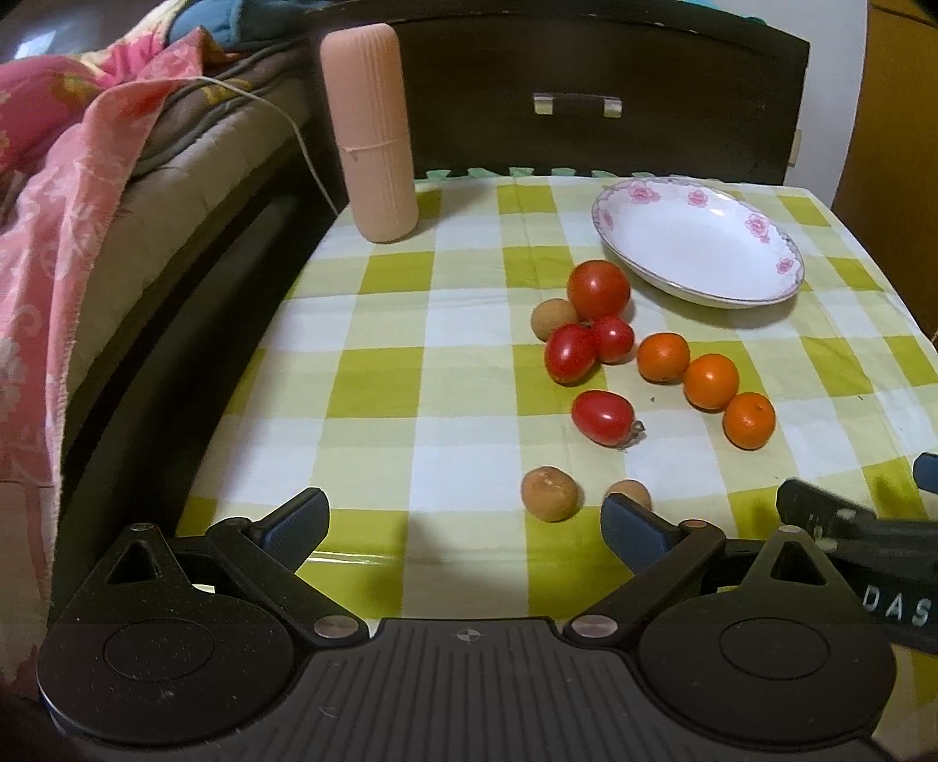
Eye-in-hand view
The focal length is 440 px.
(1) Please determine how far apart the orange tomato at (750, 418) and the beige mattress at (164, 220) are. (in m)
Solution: 0.368 m.
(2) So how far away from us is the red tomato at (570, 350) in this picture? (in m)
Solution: 0.243 m.
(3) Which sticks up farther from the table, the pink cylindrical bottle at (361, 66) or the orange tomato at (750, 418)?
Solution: The pink cylindrical bottle.
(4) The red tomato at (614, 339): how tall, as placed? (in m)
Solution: 0.022 m.
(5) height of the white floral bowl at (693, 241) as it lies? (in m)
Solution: 0.036 m.
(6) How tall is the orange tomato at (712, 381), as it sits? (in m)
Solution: 0.027 m.
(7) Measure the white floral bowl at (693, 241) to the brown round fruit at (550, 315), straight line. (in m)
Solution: 0.181 m.
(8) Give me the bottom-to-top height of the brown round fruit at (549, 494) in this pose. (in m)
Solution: 0.021 m.
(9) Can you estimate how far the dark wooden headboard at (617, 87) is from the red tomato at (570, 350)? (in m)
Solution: 0.331 m.
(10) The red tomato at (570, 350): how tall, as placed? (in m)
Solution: 0.026 m.
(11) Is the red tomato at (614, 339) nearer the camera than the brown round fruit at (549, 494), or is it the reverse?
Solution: The brown round fruit.
